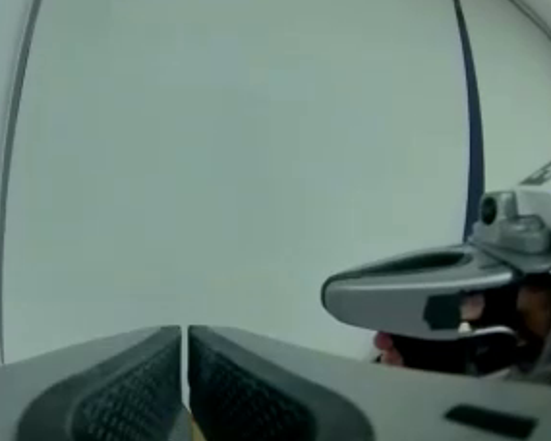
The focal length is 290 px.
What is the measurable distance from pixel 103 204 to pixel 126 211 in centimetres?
6.2

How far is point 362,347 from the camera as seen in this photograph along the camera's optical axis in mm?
1075

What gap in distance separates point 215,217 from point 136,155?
0.870 ft

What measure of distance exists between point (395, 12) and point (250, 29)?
723 millimetres

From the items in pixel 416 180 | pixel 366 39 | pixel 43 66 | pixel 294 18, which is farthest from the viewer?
pixel 416 180

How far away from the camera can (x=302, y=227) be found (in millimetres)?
896

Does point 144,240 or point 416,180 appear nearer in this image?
point 144,240

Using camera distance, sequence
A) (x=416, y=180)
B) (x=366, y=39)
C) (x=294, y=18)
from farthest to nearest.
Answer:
(x=416, y=180) > (x=366, y=39) > (x=294, y=18)

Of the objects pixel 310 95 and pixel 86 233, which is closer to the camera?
pixel 86 233

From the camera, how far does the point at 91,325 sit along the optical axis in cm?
63.2

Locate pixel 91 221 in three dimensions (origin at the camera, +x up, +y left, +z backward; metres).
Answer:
(-0.013, 0.438, -0.613)

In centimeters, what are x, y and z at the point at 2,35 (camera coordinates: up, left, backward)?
(42.7, 60.1, -38.6)

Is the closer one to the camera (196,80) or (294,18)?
(196,80)

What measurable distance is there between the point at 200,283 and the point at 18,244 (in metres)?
0.483

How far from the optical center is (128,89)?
2.052 ft

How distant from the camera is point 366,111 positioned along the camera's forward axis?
0.991 m

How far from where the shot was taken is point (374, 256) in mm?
1049

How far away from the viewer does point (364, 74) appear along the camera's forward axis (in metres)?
0.984

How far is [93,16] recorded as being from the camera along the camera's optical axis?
1.827 feet

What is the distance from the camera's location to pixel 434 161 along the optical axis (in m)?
1.180

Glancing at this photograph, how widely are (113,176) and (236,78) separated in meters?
0.444

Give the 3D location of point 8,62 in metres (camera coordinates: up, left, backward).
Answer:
(0.381, 0.625, -0.440)

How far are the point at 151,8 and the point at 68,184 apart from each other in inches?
21.73
